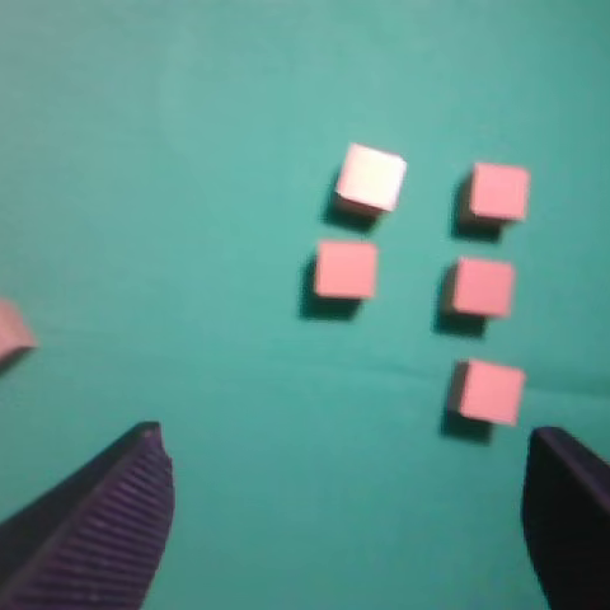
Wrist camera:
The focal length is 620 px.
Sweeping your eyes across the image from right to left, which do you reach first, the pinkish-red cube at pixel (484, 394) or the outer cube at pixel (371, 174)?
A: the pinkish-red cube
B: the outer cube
A
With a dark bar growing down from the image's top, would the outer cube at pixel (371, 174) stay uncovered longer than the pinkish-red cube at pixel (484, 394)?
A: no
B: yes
A
